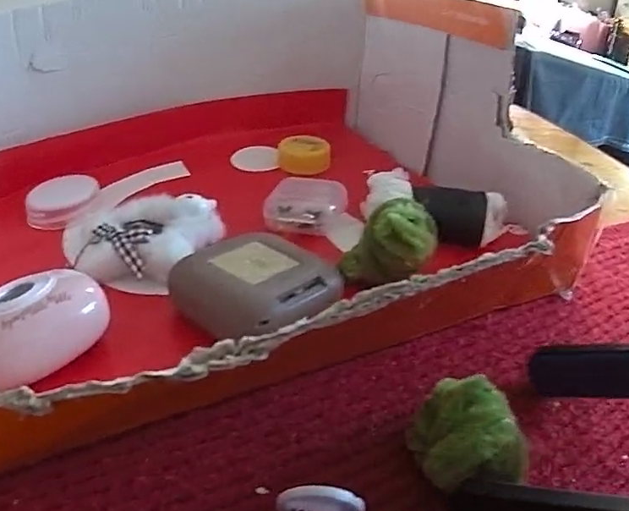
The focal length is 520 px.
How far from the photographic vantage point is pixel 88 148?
0.282m

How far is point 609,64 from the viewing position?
43.95 inches

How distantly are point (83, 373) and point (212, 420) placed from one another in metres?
0.044

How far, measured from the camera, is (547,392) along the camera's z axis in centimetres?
15.6

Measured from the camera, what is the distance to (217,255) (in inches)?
6.92

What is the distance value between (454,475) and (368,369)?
0.055 meters

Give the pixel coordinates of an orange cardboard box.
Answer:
(134, 403)

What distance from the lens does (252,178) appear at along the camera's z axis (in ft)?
0.941

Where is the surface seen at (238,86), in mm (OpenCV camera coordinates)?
(-46, -109, 317)

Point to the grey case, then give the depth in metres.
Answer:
[253, 283], 0.161 metres

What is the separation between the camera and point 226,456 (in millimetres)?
133

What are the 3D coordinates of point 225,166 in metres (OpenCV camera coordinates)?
(-0.051, -0.054, 0.299)

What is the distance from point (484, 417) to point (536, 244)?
0.057 metres

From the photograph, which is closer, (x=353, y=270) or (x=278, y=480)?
(x=278, y=480)

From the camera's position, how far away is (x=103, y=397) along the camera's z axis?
0.334 ft

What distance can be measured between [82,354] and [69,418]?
0.049 m

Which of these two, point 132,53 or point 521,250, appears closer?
point 521,250

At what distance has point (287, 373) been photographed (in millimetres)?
154

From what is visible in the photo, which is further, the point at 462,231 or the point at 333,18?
the point at 333,18
